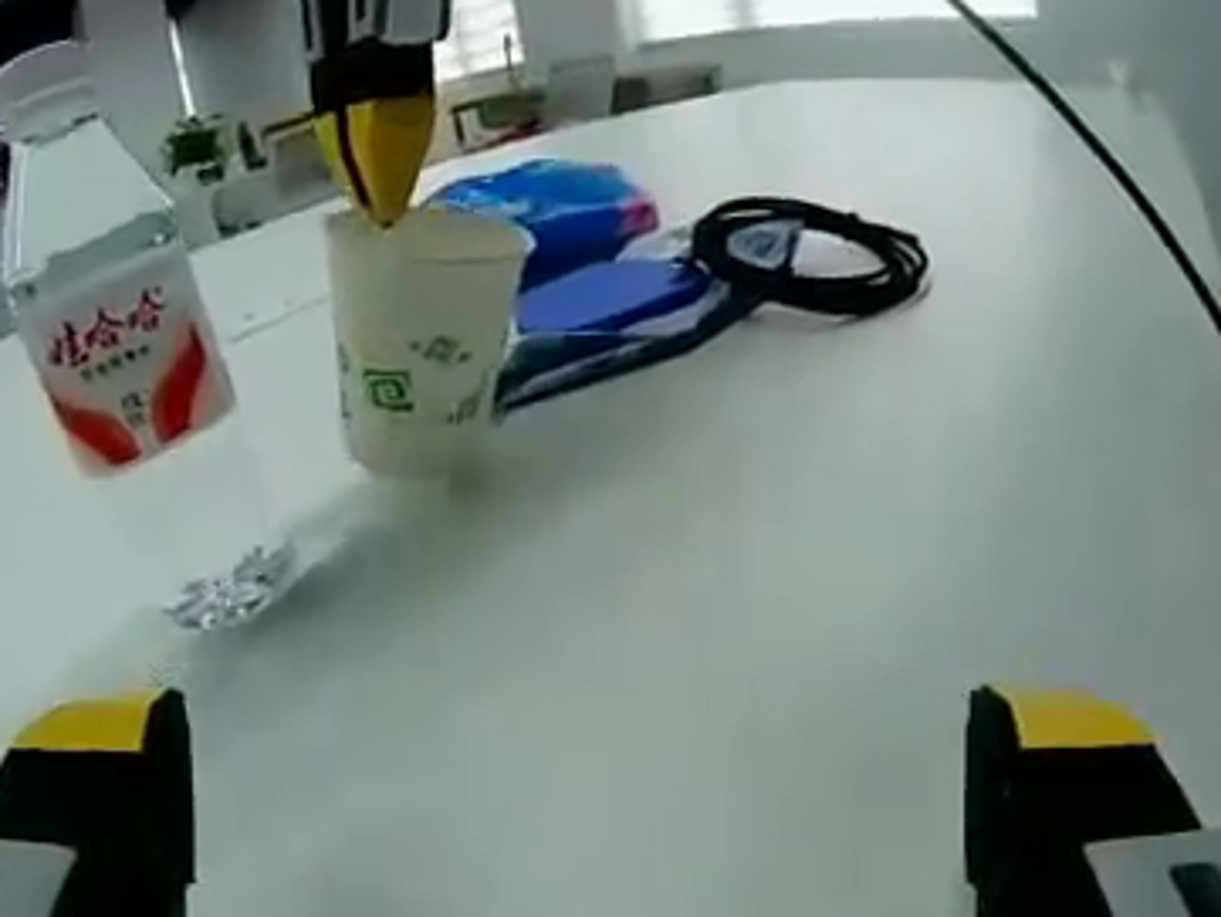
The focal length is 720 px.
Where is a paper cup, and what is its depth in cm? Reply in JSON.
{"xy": [424, 289], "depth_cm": 20.9}
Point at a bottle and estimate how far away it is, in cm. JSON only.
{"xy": [109, 312], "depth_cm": 14.8}
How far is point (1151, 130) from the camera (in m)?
0.71
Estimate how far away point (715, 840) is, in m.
0.11
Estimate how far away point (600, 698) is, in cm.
15.3
